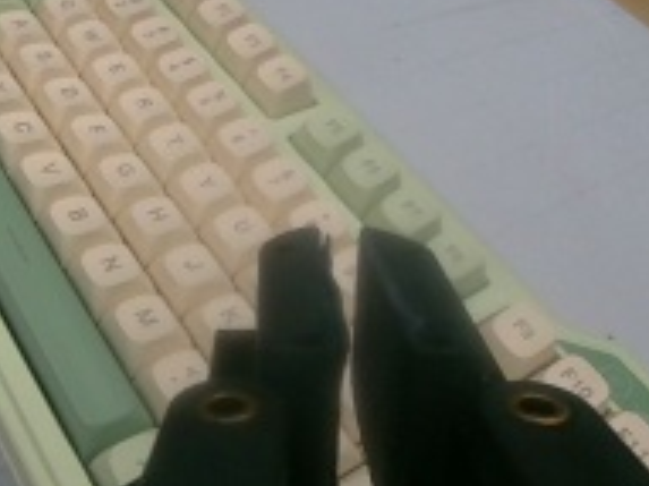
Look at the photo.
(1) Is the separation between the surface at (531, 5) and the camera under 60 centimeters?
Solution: Yes
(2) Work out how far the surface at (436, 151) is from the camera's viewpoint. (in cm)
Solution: 30.4 centimeters
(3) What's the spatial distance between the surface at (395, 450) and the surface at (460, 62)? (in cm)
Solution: 29.7 centimeters
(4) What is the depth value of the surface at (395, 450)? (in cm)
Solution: 7.9 centimeters
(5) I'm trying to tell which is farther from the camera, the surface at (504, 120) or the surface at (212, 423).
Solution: The surface at (504, 120)
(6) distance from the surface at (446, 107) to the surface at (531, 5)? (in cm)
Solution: 12.2 centimeters
